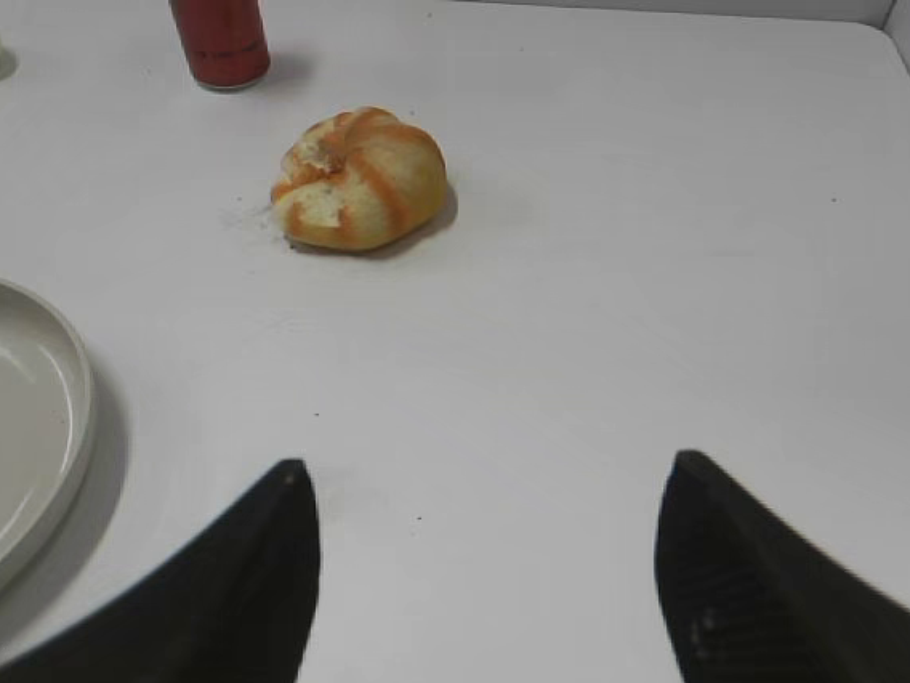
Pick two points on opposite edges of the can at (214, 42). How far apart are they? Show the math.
Actual size ≈ 5.6 cm
Endpoints: (183, 49), (265, 32)
Size in pixels = sqrt((265 - 183)^2 + (49 - 32)^2) = 84 px
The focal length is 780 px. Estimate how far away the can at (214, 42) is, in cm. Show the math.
Distance = focal length * actual size / size in pixels = 780 * 5.6 / 84 = 52.0 cm
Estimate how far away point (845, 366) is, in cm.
38.3
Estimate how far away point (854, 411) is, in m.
0.367
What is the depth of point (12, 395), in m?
0.388
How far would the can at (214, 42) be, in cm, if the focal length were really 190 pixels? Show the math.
Distance = focal length * actual size / size in pixels = 190 * 5.6 / 84 = 12.7 cm
